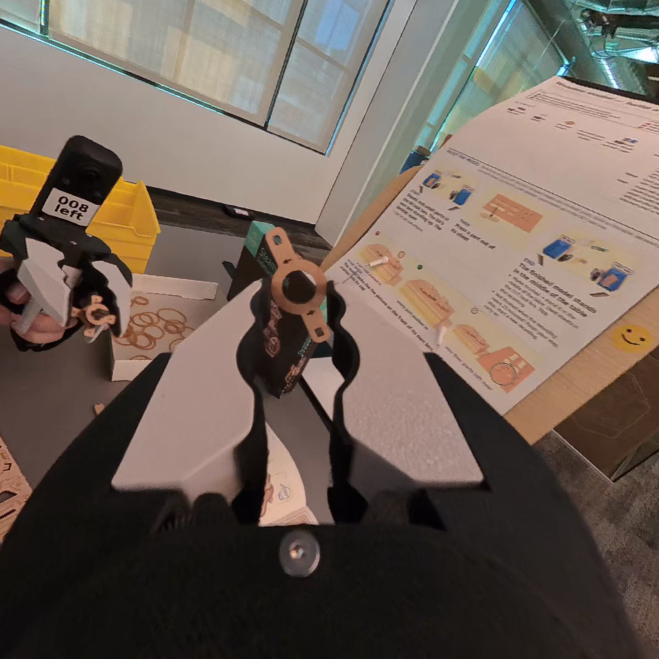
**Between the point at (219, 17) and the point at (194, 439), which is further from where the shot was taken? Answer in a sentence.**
The point at (219, 17) is farther.

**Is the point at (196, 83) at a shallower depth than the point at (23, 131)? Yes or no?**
No

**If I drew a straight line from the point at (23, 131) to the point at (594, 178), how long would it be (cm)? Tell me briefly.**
Looks like 295 centimeters.

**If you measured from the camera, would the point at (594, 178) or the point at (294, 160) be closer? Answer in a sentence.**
The point at (594, 178) is closest.

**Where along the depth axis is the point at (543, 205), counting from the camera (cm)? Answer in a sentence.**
It's about 38 centimeters away.

